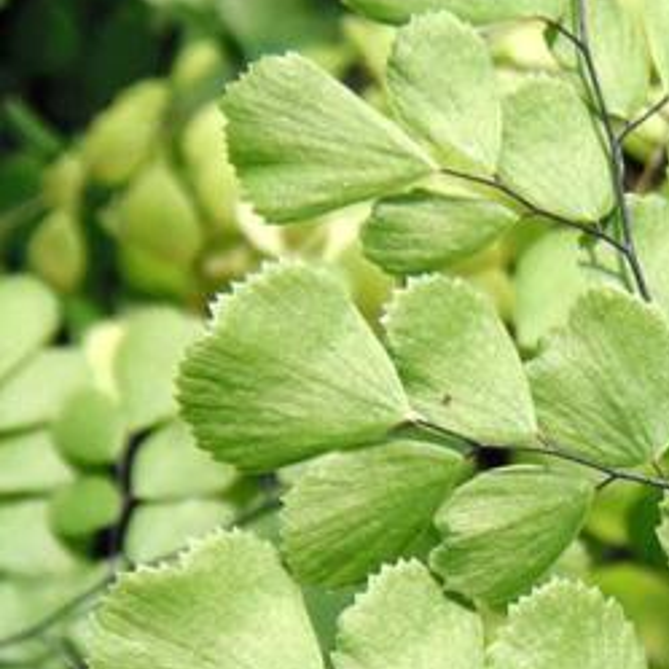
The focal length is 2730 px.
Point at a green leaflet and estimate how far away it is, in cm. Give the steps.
Pixel: (205, 640)
Endpoints: (90, 662), (310, 624)
Size in pixels = √((310 - 90)² + (662 - 624)²) = 223 px
True size ≈ 1.5 cm
Distance = focal length × true size / size in pixels = 2730 × 1.5 / 223 = 18.4 cm
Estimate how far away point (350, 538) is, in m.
0.19
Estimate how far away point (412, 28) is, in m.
0.19
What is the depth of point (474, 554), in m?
0.19
